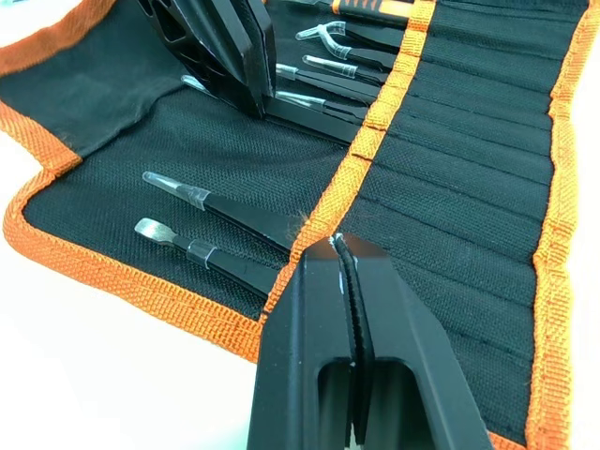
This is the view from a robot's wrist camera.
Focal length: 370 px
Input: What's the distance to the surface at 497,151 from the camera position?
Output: About 131 mm.
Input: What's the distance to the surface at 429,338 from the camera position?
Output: About 62 mm.
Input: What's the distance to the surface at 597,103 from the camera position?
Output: About 149 mm.
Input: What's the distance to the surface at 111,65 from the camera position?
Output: About 165 mm.
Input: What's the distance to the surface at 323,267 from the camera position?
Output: About 80 mm.
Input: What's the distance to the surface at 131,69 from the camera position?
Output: About 163 mm.
